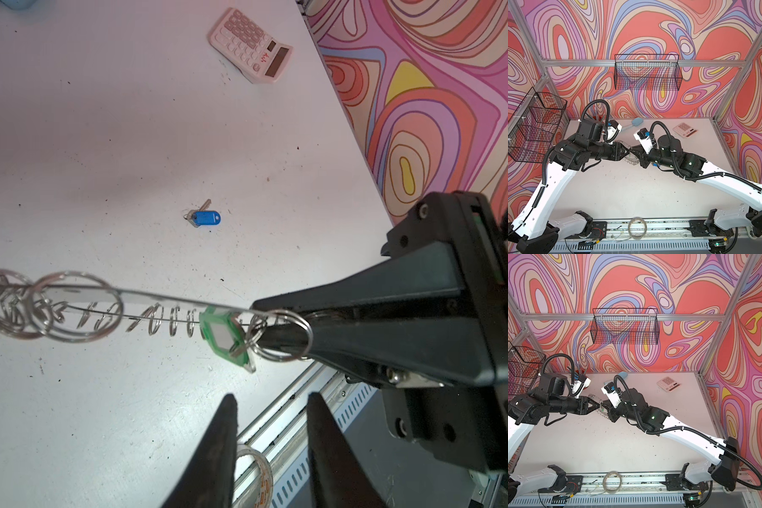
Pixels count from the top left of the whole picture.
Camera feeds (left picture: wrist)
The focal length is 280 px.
Input: Lateral offset, tool tip to the blue-tagged key located at [205, 218]? Roughly is fine.
Output: 10 centimetres left
Input: How far ahead of the fingertips is the blue-tagged key located at [205, 218], measured along the gripper's pointing direction? Roughly is fine.
Output: ~37 centimetres
